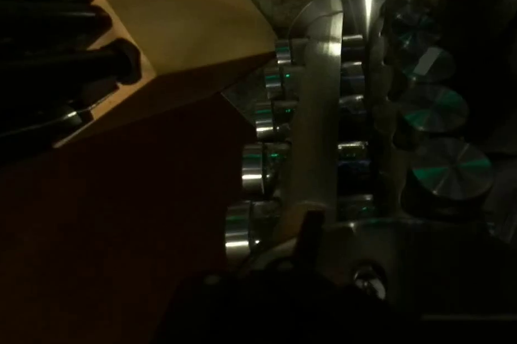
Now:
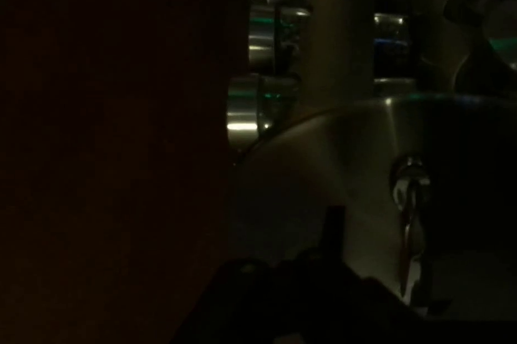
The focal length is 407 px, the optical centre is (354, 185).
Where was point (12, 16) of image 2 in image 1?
[57, 165]
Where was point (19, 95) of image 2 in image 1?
[59, 227]
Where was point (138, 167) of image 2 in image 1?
[152, 276]
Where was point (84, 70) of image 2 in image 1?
[110, 199]
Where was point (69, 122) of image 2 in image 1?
[97, 244]
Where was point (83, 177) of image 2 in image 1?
[106, 290]
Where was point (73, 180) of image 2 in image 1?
[98, 294]
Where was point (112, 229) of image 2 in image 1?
[129, 334]
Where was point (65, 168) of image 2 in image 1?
[92, 284]
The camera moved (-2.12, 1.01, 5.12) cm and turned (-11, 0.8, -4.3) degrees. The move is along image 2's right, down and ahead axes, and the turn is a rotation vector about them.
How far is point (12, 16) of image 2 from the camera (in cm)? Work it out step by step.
In image 1: (57, 165)
Lens distortion: small
Corrected for the turn = (57, 165) rotated by (11, -0.8, 4.3) degrees = (43, 61)
Disparity in y = 61 − 16 = 45 px
Pixels from centre = 61 − 185 = -124 px
Depth = (focal length × move down − pixels from centre × move ahead) ÷ disparity = (407 × 1.01 − (-124) × 5.12) ÷ 45 = (411.07 − (-634.88)) ÷ 45 = 1045.95 ÷ 45 = 23.2 cm
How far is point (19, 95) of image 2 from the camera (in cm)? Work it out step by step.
In image 1: (59, 227)
Lens distortion: small
Corrected for the turn = (59, 227) rotated by (11, -0.8, 4.3) degrees = (50, 126)
Disparity in x = 50 − 19 = 31 px
Pixels from centre = 50 − 354 = -304 px
Depth = (focal length × move right − pixels from centre × move ahead) ÷ disparity = (407 × (-2.12) − (-304) × 5.12) ÷ 31 = (-862.84 − (-1556.48)) ÷ 31 = 693.64 ÷ 31 = 22.4 cm
